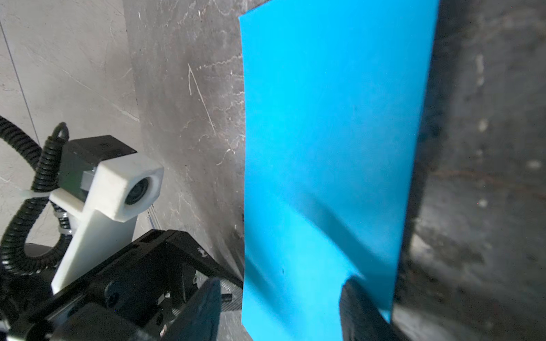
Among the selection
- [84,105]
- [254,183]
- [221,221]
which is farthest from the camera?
[84,105]

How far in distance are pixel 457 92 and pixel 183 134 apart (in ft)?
0.800

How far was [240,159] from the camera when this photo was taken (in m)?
0.154

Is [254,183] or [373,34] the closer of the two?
[373,34]

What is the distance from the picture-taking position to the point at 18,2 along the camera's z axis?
0.401 metres

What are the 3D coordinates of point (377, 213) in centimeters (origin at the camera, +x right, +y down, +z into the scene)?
(3.5, 1.4, 7.7)

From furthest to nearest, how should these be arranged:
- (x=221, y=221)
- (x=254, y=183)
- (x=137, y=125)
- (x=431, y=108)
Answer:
(x=137, y=125) > (x=221, y=221) > (x=254, y=183) > (x=431, y=108)

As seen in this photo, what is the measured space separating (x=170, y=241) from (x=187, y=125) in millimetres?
104

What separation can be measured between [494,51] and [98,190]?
16.7 centimetres

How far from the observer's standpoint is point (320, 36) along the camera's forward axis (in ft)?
0.267

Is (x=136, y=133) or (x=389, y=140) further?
(x=136, y=133)

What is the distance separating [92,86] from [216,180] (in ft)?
1.603

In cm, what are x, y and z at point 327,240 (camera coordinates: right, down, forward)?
(2.3, 2.7, 9.9)

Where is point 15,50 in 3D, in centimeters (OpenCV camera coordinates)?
(-46.0, -20.4, 42.1)

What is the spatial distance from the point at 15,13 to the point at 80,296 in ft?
1.747

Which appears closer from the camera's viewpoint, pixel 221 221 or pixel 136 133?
pixel 221 221

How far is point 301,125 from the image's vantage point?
0.098m

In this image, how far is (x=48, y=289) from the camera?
0.164m

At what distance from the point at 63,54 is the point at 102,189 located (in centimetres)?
50.8

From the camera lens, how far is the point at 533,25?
0.138 feet

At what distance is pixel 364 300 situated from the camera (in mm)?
78

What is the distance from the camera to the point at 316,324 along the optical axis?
0.117 m

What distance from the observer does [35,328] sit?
128 millimetres
